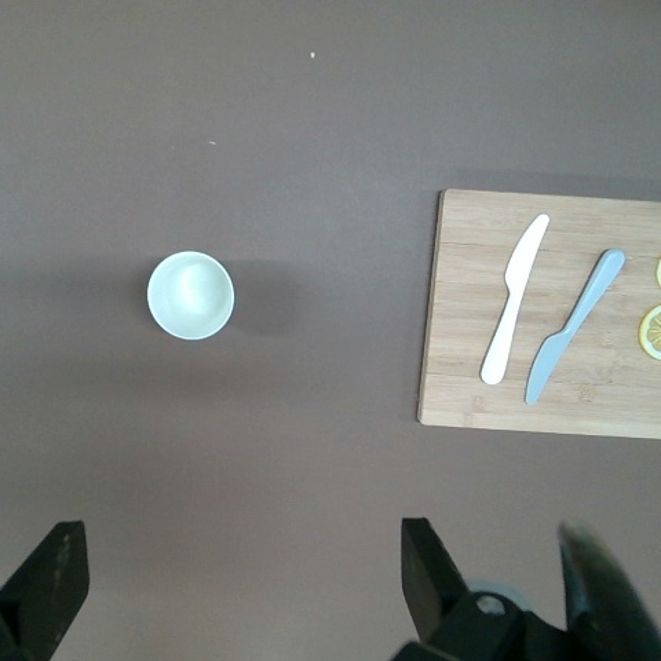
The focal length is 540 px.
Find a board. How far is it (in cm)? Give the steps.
Pixel: (607, 389)
Endpoints: (566, 432), (581, 197)
Size in the image = sqrt((581 - 566)^2 + (432 - 197)^2) = 235 px
True size ≈ 23.8 cm
Depth = focal length * true size / size in the image = 540 * 23.8 / 235 = 54.7 cm
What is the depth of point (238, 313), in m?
0.55
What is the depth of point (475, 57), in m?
0.51
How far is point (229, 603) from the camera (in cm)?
59.5
